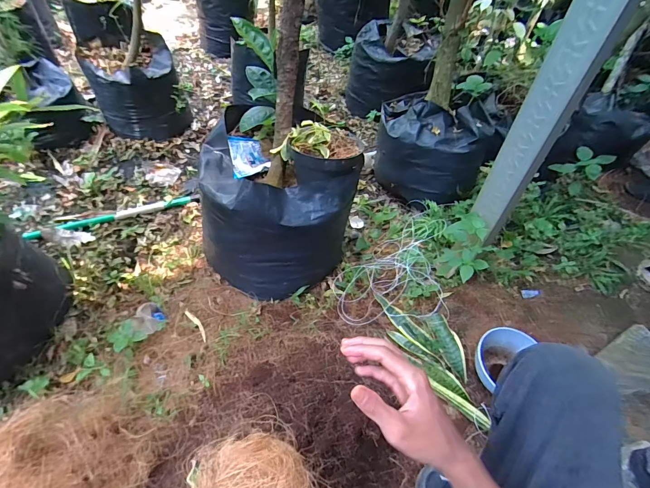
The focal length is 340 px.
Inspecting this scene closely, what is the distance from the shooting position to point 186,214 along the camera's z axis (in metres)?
0.973

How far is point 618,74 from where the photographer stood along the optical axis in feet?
4.762

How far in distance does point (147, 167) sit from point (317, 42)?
4.337 ft

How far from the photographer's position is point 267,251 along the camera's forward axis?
0.707 meters

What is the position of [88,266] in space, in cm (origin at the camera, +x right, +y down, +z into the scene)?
(-56.7, 5.5, 82.4)

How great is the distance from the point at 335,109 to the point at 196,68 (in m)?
0.689

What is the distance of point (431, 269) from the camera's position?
0.907 metres

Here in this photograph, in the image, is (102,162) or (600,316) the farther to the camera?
(102,162)

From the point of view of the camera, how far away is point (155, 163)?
1.110 metres

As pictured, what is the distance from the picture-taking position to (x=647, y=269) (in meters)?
0.964

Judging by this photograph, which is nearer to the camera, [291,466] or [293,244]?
[291,466]

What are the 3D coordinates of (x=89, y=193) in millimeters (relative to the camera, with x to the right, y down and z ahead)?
(-683, -146, 1000)

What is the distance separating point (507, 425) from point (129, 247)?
2.902 feet

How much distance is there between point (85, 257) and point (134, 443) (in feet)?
1.629

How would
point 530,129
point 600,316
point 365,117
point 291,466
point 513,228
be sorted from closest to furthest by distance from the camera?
point 291,466 < point 530,129 < point 600,316 < point 513,228 < point 365,117

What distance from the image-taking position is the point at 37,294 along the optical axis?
0.657 metres

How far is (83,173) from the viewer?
41.48 inches

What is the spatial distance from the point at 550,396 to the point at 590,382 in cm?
4.8

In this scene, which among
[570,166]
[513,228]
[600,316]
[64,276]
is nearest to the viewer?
[64,276]

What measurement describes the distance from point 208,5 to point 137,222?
1.178 m

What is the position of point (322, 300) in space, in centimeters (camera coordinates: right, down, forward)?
(-0.7, 13.5, 82.1)

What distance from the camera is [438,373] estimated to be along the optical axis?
2.309 ft

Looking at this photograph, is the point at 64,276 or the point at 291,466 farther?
the point at 64,276
